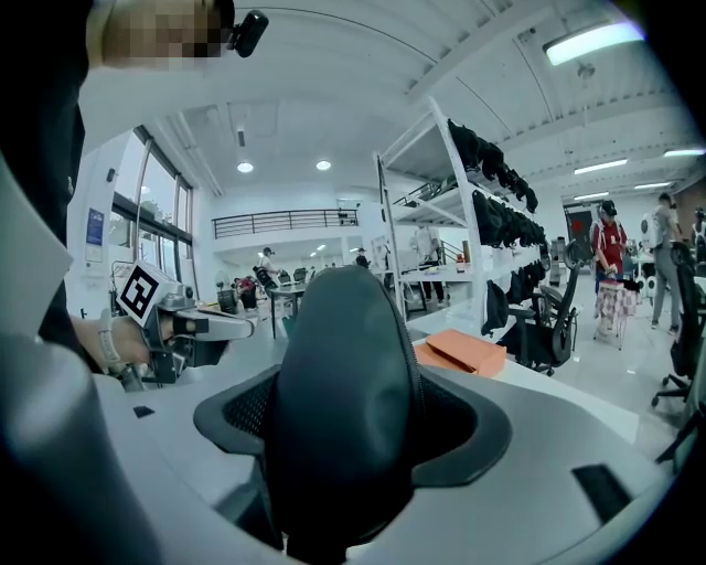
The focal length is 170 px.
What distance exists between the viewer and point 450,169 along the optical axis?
1.12m

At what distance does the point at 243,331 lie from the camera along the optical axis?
0.20m

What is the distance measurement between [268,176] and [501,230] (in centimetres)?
706.0

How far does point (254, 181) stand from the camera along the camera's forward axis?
205.57 inches

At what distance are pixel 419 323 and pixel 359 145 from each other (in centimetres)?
620.6

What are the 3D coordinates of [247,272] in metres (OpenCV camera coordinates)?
(-3.736, -0.472, 5.593)

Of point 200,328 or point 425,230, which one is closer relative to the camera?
point 200,328

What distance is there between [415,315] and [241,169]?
21.440 feet

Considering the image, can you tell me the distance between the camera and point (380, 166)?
1.10m

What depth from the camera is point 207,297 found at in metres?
4.29

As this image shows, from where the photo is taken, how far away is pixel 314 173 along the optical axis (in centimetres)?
581.6

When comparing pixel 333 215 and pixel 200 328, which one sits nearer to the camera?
pixel 200 328

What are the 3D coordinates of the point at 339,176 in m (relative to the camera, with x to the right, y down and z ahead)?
(-0.415, -4.552, 6.250)

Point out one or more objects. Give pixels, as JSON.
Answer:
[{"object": "glasses case", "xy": [345, 365]}]

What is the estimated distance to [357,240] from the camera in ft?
22.11

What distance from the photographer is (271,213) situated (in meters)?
5.55

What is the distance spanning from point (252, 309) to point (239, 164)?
15.369ft

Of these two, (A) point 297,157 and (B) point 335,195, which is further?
(B) point 335,195
